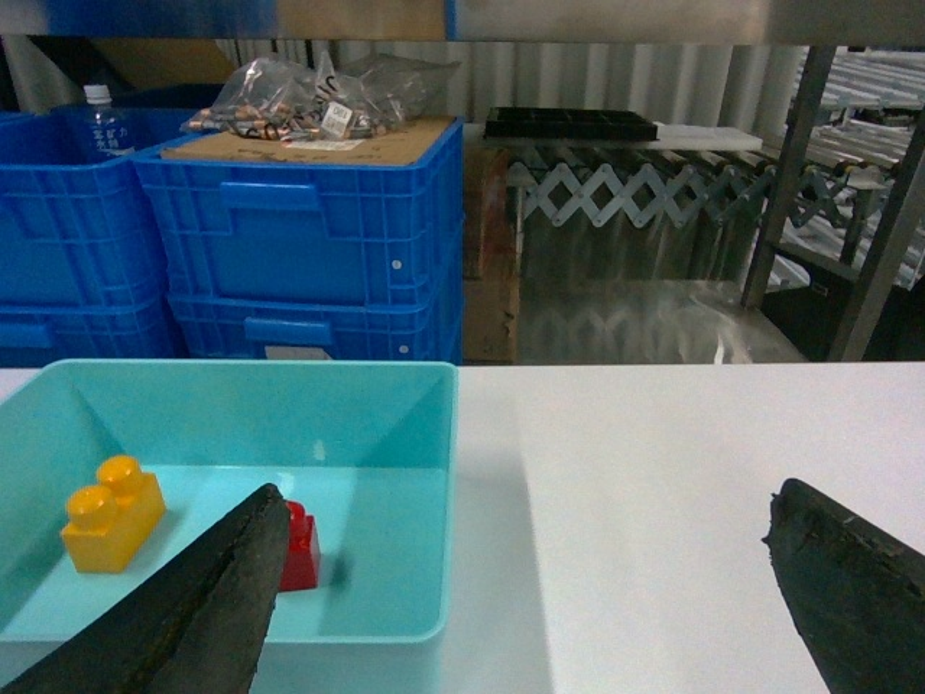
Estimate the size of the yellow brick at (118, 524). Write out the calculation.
Real size: about 5.8 cm
Edges: (75, 492), (143, 542)
Size in the image = sqrt((143 - 75)^2 + (542 - 492)^2) = 84 px
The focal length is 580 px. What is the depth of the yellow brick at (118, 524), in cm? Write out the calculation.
Depth = focal length * real size / size in the image = 580 * 5.8 / 84 = 40.0 cm
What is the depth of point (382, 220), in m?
0.612
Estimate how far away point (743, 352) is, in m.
1.287
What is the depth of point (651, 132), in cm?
153.0
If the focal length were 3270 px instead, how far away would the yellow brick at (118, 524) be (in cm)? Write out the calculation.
Depth = focal length * real size / size in the image = 3270 * 5.8 / 84 = 225.8 cm
